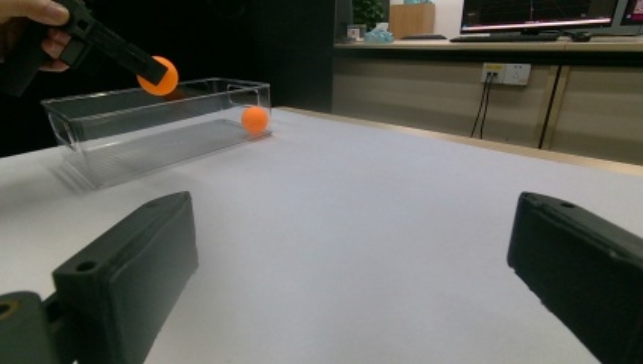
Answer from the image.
gripper opening for the orange ball at <254, 117> - 1.6 inches.
the orange ball at <254, 117> depth estimate - 18.8 inches.
